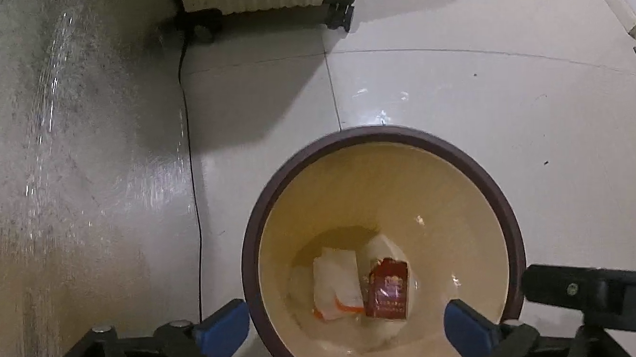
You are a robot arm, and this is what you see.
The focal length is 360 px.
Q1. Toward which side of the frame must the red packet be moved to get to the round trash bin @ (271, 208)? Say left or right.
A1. left

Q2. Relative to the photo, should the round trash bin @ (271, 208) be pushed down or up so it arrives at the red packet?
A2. down

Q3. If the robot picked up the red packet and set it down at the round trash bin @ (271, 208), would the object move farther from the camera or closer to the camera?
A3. closer

